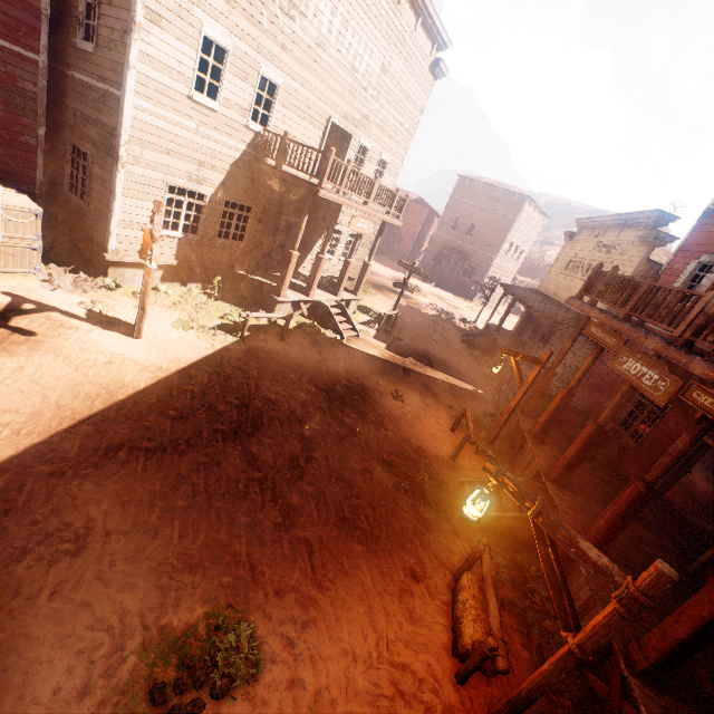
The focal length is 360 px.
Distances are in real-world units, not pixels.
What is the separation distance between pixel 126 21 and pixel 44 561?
11.0 meters

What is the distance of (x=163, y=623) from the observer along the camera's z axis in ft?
13.5

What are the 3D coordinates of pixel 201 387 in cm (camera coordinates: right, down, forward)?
(-356, 70, 817)

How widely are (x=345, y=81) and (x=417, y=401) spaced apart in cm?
1231

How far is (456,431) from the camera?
11070mm

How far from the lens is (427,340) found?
18797 mm

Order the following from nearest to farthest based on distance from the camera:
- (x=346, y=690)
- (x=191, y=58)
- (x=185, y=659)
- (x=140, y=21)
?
(x=185, y=659), (x=346, y=690), (x=140, y=21), (x=191, y=58)

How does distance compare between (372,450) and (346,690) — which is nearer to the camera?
(346,690)

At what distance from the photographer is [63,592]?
402 cm

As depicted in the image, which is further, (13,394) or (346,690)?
(13,394)

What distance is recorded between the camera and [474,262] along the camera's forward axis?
125 ft

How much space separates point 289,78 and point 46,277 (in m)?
9.51

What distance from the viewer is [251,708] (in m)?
3.77

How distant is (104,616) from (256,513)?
222 centimetres

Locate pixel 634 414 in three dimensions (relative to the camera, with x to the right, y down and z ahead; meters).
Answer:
(8.48, 1.76, 10.91)

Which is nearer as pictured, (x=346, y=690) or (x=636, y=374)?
(x=346, y=690)

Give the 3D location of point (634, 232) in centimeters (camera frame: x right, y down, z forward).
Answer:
(1198, -537, 1542)

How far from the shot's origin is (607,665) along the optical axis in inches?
210

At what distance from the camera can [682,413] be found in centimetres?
926

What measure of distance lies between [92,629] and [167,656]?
861mm

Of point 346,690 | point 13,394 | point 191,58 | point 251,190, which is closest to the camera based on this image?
point 346,690

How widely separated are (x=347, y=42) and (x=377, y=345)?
11.1 meters

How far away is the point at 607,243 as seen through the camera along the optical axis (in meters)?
17.3
